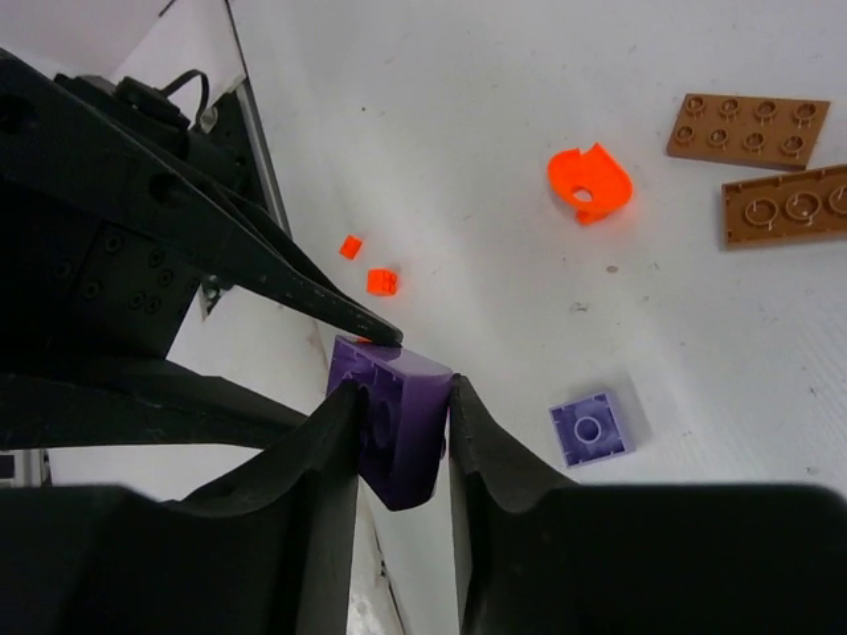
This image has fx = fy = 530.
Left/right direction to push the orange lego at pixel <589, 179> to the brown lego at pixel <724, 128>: right.
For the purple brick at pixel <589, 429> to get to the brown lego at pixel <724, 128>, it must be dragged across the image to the right.
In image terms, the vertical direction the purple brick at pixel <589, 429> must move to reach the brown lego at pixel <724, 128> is up.
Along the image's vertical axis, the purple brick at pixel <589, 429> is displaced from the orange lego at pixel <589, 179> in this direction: down.
